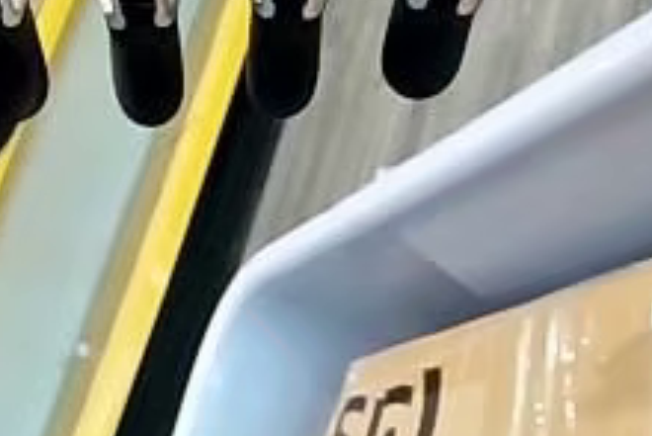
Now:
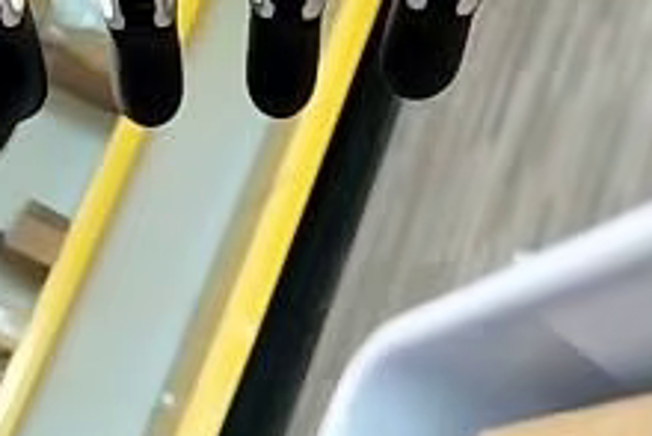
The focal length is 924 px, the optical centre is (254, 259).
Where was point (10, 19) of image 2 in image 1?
on the gripper
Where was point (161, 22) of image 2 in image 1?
on the gripper
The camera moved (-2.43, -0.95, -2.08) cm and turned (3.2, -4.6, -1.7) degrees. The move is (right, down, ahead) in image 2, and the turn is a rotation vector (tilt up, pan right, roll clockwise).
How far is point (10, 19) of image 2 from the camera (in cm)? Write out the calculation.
Match in image 1: it moves with the camera, so can't triangulate
Depth by eye ≈ 6.6 cm
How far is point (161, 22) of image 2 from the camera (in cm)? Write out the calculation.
Match in image 1: it moves with the camera, so can't triangulate
Depth by eye ≈ 16.0 cm
